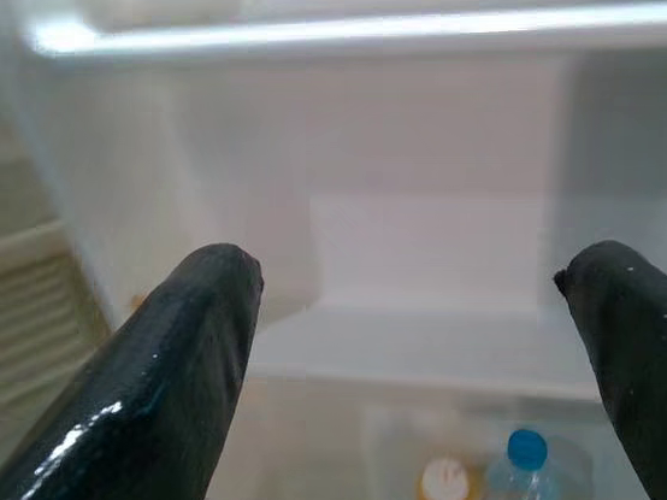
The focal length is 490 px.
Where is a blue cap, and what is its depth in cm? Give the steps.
Location: (525, 451)
Endpoints: (527, 429), (527, 470)
Apparent span = 470 - 429 = 41 px
Actual span: about 2.8 cm
Distance from the camera = focal length * actual span / apparent span = 490 * 2.8 / 41 = 33.5 cm
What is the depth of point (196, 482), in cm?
7.0
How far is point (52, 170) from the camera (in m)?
0.229
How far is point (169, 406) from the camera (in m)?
0.061
